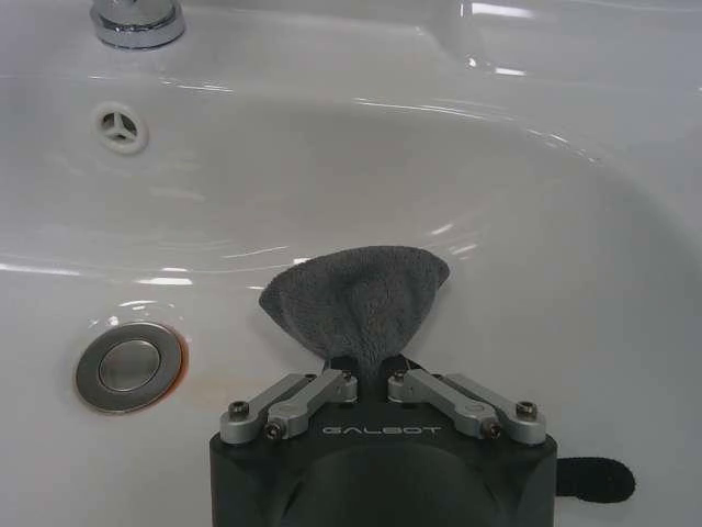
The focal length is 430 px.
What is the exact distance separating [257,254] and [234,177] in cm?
5.0

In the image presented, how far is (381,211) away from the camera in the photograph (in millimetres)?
260

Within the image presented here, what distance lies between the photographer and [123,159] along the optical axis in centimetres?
25.0

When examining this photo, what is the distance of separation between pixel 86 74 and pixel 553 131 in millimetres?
259

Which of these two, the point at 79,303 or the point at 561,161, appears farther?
the point at 79,303

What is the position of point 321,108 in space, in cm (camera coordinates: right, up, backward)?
(-1.3, 8.9, -23.9)

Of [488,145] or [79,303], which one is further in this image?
[79,303]

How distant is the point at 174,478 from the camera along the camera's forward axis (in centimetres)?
22.2

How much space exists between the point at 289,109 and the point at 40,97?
5.36 inches

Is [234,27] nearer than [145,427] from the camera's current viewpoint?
No

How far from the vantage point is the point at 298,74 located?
252mm

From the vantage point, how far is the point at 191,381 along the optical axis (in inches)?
10.06

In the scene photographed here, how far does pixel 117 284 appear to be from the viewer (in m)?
0.276

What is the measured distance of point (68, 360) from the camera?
25.7 cm

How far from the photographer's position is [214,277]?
0.907 feet

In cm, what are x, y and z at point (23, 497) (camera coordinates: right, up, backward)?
(-16.0, -11.5, -21.2)

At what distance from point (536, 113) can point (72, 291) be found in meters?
0.302

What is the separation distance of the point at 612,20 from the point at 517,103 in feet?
0.308

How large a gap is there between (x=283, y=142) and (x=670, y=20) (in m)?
0.257

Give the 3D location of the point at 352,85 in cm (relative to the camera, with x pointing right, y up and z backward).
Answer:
(0.4, 10.6, -25.0)

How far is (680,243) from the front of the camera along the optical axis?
0.612 ft
